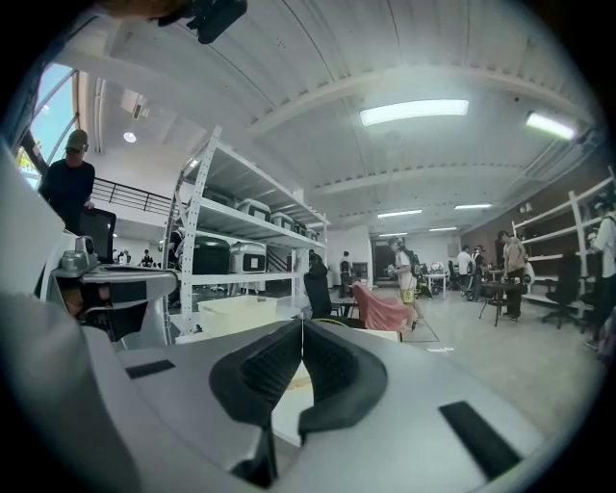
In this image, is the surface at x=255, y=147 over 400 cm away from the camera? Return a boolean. false
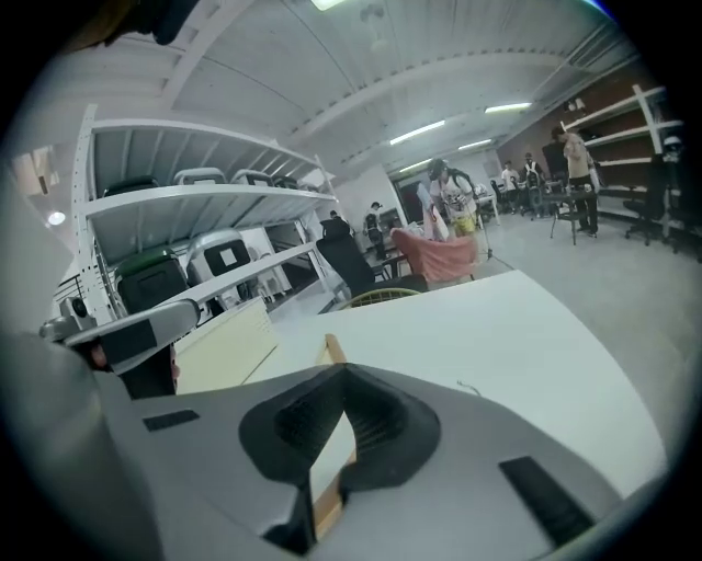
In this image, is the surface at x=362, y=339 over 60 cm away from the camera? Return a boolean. false
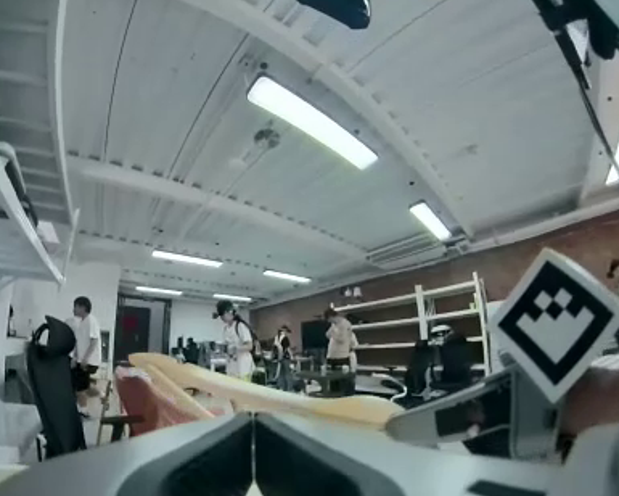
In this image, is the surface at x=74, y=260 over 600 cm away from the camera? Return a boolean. false
